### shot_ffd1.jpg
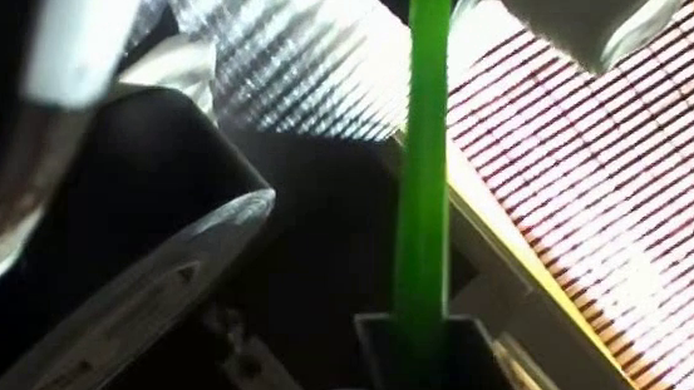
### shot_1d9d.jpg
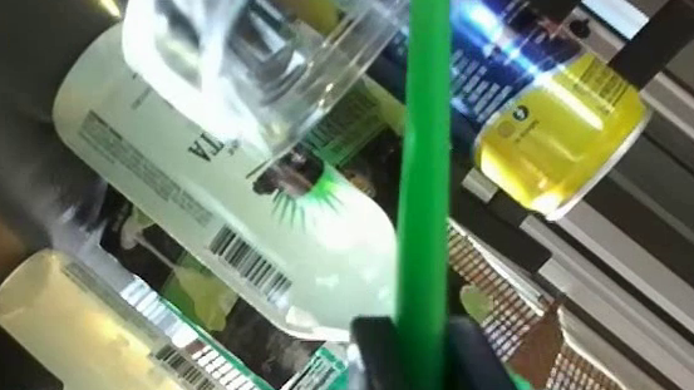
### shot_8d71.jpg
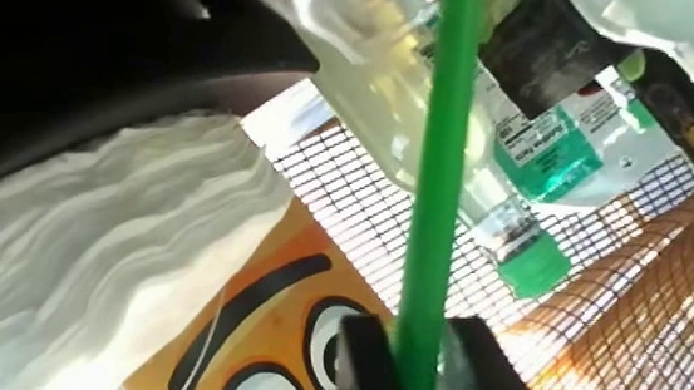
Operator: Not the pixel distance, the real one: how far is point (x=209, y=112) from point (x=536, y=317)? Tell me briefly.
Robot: Approximately 134.6 cm.
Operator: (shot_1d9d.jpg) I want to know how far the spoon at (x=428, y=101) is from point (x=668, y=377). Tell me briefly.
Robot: approx 213.0 cm
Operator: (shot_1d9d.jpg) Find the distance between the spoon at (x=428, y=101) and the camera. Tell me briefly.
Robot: Around 15.4 cm.
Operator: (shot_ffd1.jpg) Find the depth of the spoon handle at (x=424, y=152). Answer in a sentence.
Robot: The camera is 15.9 cm from the spoon handle at (x=424, y=152).
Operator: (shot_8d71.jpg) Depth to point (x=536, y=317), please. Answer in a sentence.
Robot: I'd say 159.3 cm.
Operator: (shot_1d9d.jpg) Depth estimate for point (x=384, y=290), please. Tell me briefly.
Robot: Depth: 26.5 cm.
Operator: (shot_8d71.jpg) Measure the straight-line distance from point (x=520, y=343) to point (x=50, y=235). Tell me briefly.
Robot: About 138.4 cm, straight-line.
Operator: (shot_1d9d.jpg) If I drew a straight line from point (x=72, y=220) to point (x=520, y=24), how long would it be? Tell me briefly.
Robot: Just about 18.4 cm.
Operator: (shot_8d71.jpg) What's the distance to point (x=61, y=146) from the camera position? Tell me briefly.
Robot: About 23.4 cm.
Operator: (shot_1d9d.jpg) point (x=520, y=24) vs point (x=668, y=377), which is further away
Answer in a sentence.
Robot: Point (x=668, y=377) sits farther back.
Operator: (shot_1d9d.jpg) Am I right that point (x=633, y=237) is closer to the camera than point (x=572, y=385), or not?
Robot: no
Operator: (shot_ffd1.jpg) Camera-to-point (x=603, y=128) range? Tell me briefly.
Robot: Somewhere near 136.8 cm.
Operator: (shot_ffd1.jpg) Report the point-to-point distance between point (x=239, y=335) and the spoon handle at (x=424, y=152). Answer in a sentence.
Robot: My estimate is 122.3 cm.
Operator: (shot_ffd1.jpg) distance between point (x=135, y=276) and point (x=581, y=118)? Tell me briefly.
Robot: Looks like 117.5 cm.
